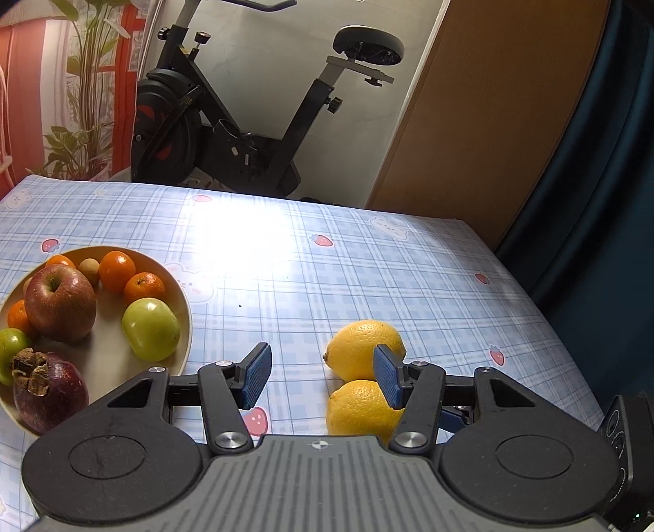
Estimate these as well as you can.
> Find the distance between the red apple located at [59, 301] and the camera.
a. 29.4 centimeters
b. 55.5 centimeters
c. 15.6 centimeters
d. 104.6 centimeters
c.
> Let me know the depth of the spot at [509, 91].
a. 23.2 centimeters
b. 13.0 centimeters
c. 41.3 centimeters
c.
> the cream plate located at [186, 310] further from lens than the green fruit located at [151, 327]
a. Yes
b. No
a.
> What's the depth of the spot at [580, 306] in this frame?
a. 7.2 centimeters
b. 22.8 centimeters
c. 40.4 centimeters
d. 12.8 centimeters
c.
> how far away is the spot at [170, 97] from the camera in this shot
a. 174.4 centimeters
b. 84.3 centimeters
b.
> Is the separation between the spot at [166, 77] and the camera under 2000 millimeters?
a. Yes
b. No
a.
